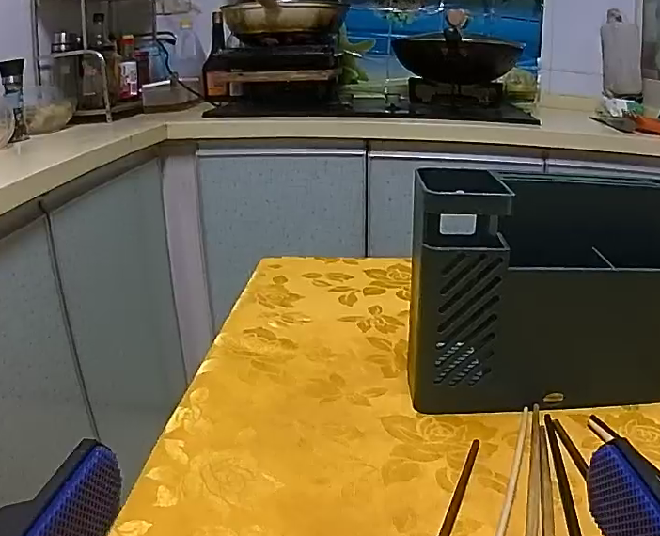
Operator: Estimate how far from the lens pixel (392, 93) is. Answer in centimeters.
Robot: The camera is 149.2 cm from pixel (392, 93).
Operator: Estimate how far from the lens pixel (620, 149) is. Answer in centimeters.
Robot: The camera is 106.8 cm from pixel (620, 149).
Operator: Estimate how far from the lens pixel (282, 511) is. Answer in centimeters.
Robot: The camera is 31.9 cm from pixel (282, 511).
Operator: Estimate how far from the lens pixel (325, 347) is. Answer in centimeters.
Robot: The camera is 50.3 cm from pixel (325, 347).
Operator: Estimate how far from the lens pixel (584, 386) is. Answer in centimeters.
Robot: The camera is 39.5 cm from pixel (584, 386).
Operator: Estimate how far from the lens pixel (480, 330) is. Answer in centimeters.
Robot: The camera is 38.2 cm from pixel (480, 330).
